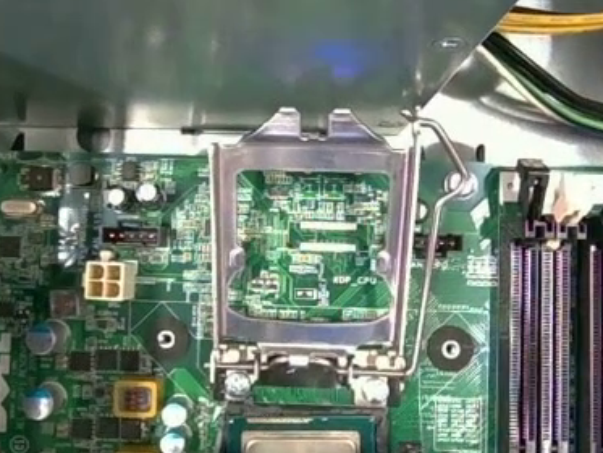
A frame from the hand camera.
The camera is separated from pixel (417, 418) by 17.0 cm.
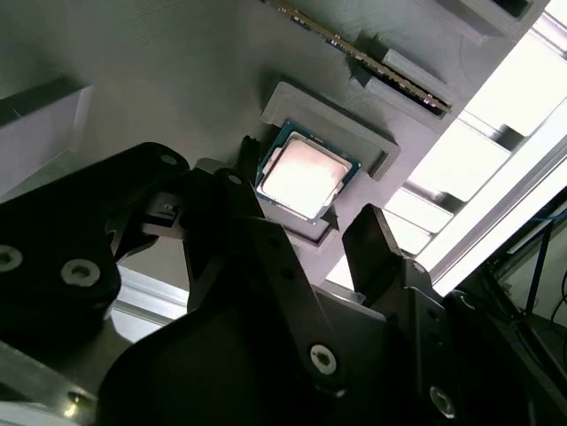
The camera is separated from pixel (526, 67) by 14.5 cm.
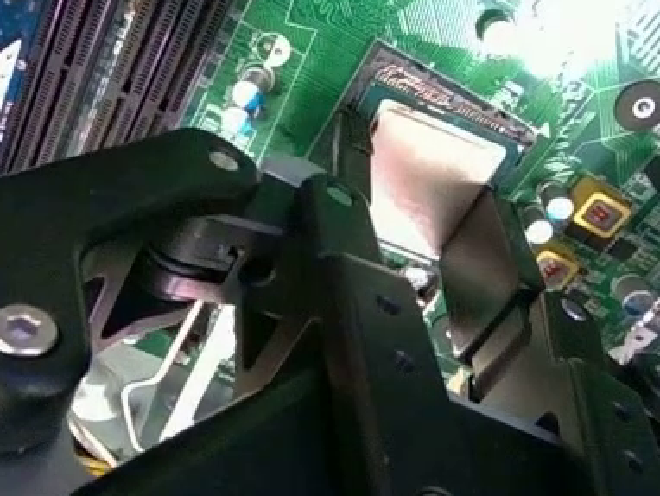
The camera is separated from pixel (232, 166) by 11.1 cm.
